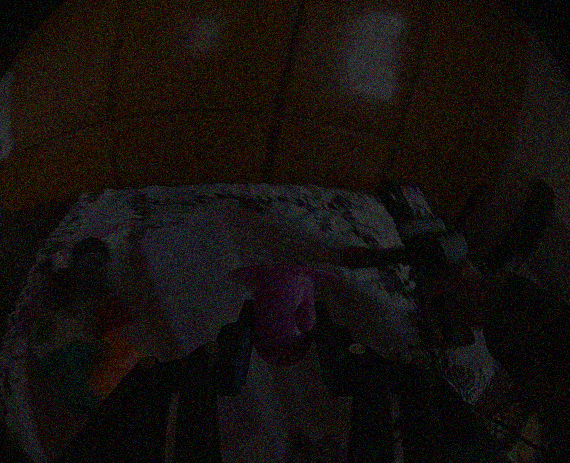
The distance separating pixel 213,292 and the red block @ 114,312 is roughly 0.117 metres.
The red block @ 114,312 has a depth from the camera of 0.166 metres.
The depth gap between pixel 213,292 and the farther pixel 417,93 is 0.202 metres.
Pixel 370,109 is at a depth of 0.459 metres.
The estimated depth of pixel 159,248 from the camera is 0.268 metres.
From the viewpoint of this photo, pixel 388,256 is 0.222 metres away.
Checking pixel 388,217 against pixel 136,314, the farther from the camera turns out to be pixel 388,217.
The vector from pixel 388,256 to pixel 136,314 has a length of 0.278 metres.
